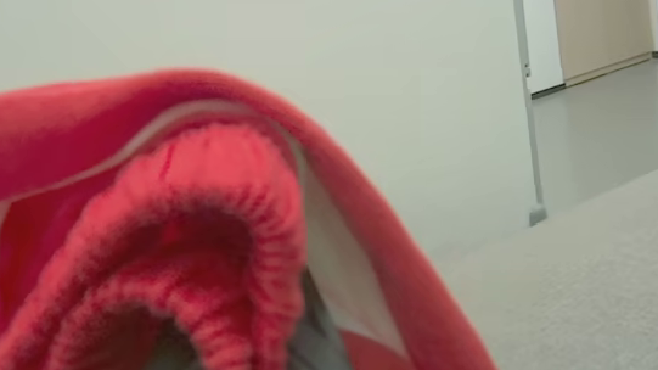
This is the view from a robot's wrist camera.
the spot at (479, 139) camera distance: 1166 millimetres.
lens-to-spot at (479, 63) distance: 1144 millimetres.
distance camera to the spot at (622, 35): 3743 millimetres.
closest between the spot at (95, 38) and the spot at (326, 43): The spot at (95, 38).
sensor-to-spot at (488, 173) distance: 1189 millimetres.
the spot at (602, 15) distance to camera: 3634 millimetres.
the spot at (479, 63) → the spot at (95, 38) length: 691 millimetres.
